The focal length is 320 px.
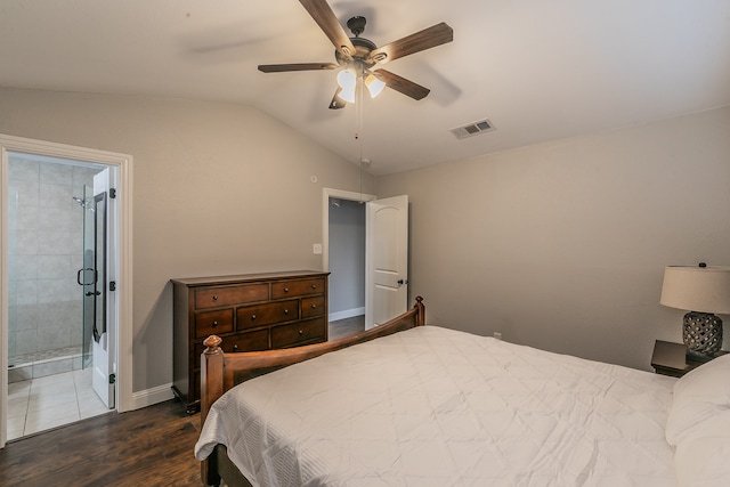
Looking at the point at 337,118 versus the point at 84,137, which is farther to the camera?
the point at 337,118

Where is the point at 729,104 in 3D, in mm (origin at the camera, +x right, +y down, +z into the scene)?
(2492, -952, 2184)

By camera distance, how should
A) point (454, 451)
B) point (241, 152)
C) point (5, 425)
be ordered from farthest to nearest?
point (241, 152)
point (5, 425)
point (454, 451)

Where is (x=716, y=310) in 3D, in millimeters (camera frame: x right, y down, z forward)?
(2065, 395, 1874)

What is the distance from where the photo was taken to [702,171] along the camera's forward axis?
2.29 m

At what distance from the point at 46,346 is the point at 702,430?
16.5 feet

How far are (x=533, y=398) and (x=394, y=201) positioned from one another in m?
3.00

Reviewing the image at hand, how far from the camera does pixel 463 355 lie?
6.18ft

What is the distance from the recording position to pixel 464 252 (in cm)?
362

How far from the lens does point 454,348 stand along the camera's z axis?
1989 mm

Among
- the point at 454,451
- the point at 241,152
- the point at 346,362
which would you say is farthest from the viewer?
the point at 241,152

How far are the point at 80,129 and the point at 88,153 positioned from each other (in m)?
0.18

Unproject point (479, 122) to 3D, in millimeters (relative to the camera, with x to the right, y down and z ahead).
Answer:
(1046, -1104, 2914)

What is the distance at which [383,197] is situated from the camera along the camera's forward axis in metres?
4.49

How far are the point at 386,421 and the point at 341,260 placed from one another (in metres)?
4.54

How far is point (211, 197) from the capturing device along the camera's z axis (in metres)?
2.98

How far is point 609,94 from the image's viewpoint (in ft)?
7.56

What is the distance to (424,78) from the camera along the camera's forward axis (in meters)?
2.46

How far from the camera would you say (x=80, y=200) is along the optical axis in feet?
11.6

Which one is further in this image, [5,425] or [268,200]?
[268,200]

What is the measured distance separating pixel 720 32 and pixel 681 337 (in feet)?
6.55

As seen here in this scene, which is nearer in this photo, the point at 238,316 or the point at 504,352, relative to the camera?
the point at 504,352

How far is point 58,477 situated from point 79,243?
2620 millimetres
